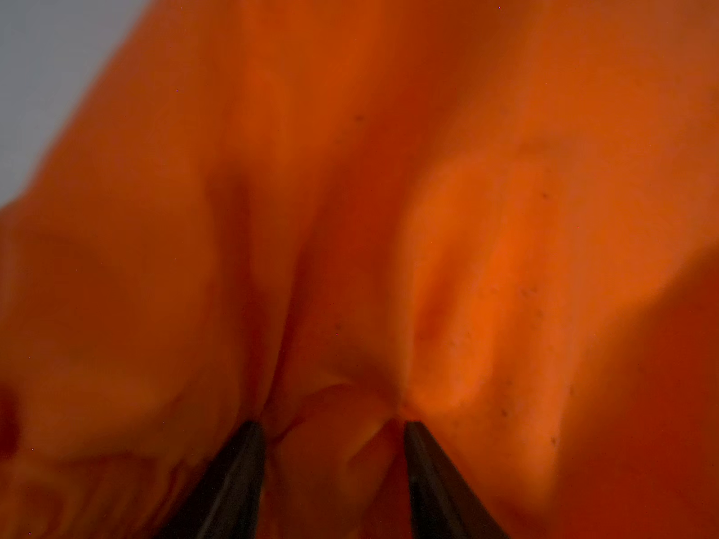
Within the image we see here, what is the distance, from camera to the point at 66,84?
0.242ft

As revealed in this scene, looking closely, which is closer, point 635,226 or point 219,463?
point 219,463

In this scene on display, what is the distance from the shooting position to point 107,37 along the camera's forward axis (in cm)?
7.5

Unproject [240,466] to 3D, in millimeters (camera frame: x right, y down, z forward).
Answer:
(-29, 44, 71)

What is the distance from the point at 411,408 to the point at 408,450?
0.051 feet

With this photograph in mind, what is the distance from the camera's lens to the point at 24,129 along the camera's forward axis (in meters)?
0.072

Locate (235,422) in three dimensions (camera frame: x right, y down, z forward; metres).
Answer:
(-0.036, 0.042, 0.086)

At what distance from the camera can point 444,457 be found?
0.080 metres

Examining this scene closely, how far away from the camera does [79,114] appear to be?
77mm

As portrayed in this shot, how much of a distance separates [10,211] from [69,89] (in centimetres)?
3.4

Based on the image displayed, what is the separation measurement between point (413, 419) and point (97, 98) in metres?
0.131

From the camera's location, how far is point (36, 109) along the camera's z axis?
0.238 ft

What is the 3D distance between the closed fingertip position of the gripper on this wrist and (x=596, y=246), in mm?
96

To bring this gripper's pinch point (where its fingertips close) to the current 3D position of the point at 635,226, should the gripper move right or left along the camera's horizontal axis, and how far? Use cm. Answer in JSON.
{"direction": "right", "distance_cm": 9.1}

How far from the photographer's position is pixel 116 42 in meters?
0.076

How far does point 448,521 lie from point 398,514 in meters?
0.032

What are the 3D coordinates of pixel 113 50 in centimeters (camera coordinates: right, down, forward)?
(-6.7, -5.6, 7.7)

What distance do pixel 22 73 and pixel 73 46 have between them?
0.014m

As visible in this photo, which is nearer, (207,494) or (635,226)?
(207,494)

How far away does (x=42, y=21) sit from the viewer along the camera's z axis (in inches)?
2.77

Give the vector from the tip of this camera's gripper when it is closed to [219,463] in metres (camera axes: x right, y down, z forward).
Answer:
(-0.027, -0.004, -0.024)

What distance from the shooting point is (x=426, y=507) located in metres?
0.078

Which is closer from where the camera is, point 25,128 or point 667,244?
point 25,128

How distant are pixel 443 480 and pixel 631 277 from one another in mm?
84
